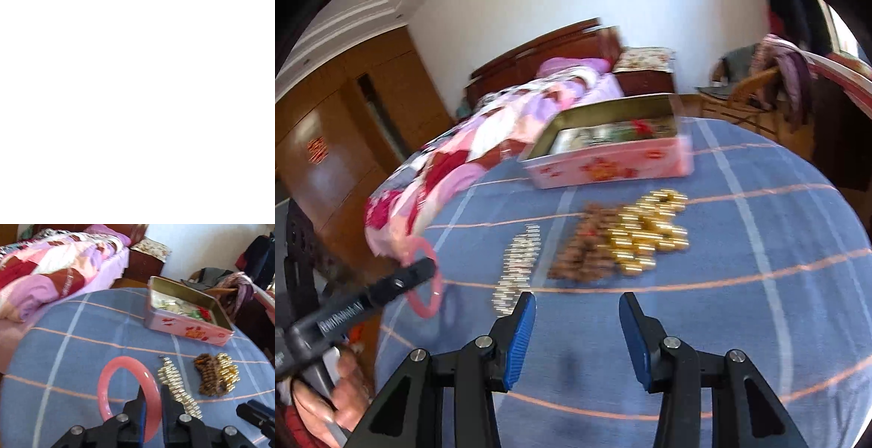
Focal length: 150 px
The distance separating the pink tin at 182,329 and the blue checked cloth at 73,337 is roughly 19.7cm.
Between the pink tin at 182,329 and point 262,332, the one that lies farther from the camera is point 262,332.
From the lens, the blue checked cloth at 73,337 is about 20.9cm away.
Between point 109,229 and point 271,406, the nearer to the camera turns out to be point 271,406.
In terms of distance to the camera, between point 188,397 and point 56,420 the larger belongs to point 188,397.
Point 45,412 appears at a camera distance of 11.9cm.
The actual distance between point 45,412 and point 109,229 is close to 218.0cm.
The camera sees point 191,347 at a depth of 27.0cm.
